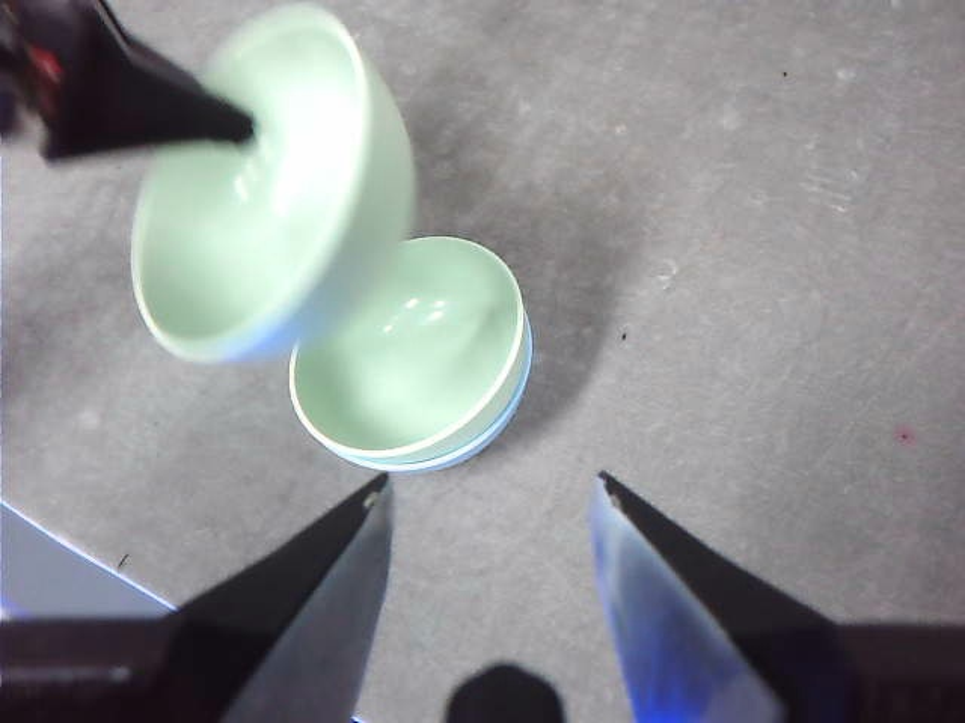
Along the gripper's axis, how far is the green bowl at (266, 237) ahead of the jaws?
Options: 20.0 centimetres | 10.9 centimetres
20.0 centimetres

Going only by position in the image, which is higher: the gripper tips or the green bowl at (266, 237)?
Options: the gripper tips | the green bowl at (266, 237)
the green bowl at (266, 237)

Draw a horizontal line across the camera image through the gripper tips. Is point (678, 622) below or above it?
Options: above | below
below

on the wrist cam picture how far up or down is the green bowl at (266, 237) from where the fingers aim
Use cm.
1.1 centimetres up

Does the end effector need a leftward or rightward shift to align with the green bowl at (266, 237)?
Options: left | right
left

